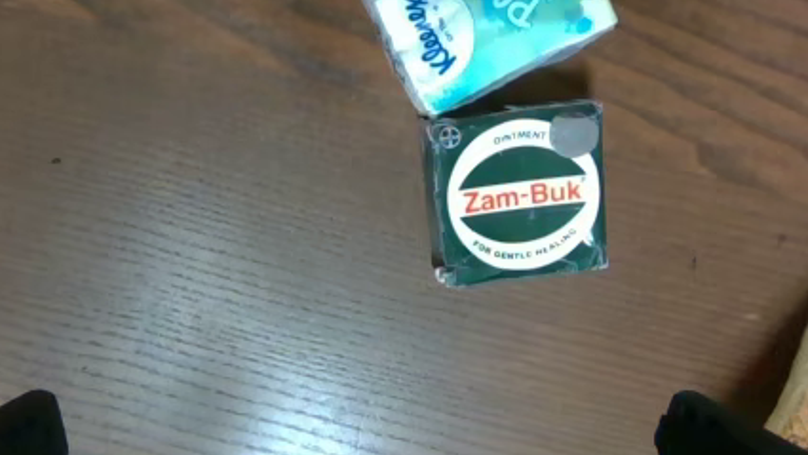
Q: i'm wondering: would 2 inches forward take the fingertips past the teal tissue pack?
A: no
Q: From the camera's viewpoint, is the gripper to the left of the green Zam-Buk box seen at (514, 172)?
A: yes
Q: what move in the camera's directions, left/right, up/down and forward/back, gets the green Zam-Buk box seen at (514, 172) to where the teal tissue pack seen at (489, 2) is? In inches, please.
A: 0.5 inches left, then 2.1 inches up, then 0.8 inches back
